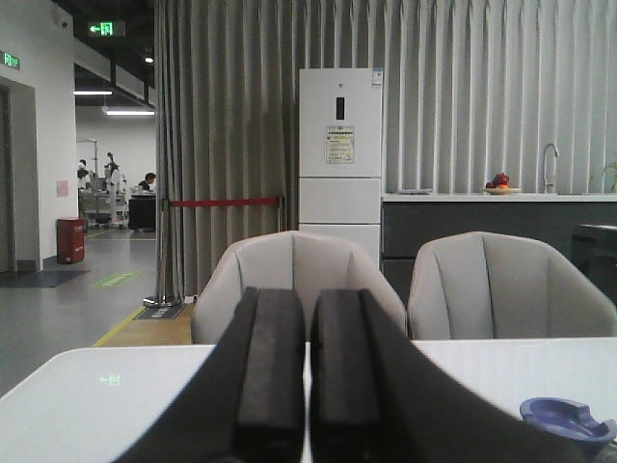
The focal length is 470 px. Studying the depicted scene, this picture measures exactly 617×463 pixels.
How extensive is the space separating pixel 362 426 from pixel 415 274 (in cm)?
108.8

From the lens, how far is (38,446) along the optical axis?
0.53m

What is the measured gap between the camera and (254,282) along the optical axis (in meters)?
1.10

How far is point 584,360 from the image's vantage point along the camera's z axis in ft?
2.58

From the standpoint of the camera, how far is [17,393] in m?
0.65

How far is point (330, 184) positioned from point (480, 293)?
1847 mm

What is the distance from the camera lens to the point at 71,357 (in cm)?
77.9

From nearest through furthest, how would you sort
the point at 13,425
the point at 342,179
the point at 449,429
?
the point at 449,429
the point at 13,425
the point at 342,179

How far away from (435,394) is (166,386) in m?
0.68

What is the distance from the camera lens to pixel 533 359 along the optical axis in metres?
0.79

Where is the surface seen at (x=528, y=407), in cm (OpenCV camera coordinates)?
(16.5, 14.6, 36.0)

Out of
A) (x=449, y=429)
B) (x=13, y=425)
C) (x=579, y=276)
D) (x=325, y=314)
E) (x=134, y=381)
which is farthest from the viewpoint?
(x=579, y=276)

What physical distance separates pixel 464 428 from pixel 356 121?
9.665 feet

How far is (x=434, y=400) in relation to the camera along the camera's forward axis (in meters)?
0.07

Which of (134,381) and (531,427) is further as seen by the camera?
(134,381)

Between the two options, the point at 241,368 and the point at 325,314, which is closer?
the point at 241,368

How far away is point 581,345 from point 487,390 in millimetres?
289

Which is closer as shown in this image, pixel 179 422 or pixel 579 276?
pixel 179 422

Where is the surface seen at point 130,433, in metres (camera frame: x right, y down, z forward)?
(-0.209, 0.260, 0.563)

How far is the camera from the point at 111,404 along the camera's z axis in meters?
0.63

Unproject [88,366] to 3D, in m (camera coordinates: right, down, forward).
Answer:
(-0.343, 0.239, 0.747)

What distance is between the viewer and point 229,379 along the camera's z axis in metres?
0.08

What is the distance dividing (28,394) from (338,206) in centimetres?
240.7
